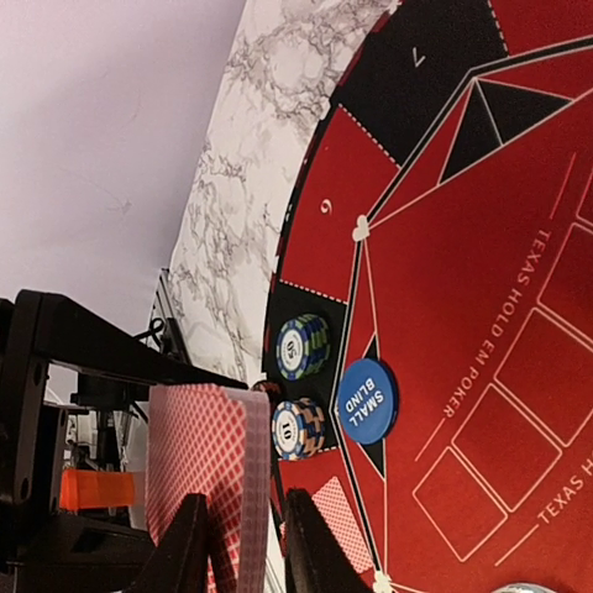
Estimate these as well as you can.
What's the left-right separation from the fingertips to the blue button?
Right by 69 mm.
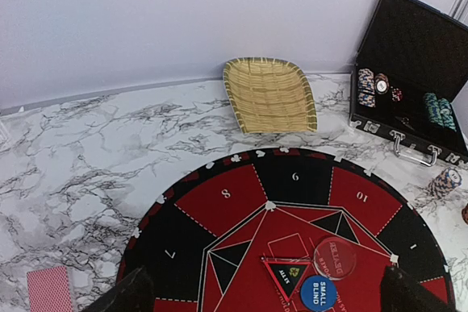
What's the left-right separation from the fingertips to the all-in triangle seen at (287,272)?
Right by 29 mm.
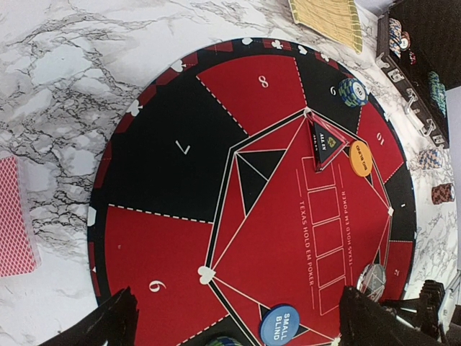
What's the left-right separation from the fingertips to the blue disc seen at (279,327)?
Right by 44 mm.
